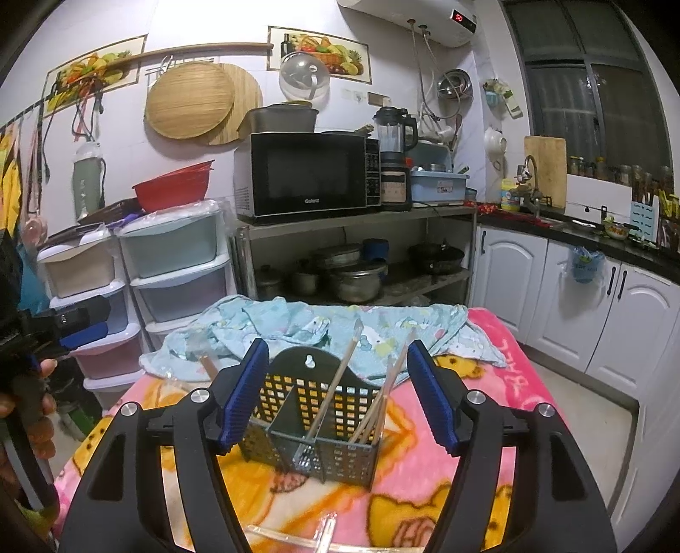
line length the crumpled light blue cloth located at (340, 328) to the fork located at (333, 386) (centimetres): 27.0
camera-nearest of the crumpled light blue cloth located at (340, 328) and the fork located at (333, 386): fork
the microwave located at (306, 175) depth from viewpoint (centimetres): 75.6
pixel (374, 57) or pixel (529, 423) in front: pixel (529, 423)
deeper of pixel (335, 405) and pixel (426, 139): pixel (426, 139)
distance from camera to pixel (249, 437) (centimetres): 24.8
line length the microwave located at (306, 175) to pixel (374, 57) (centimetres): 104.2
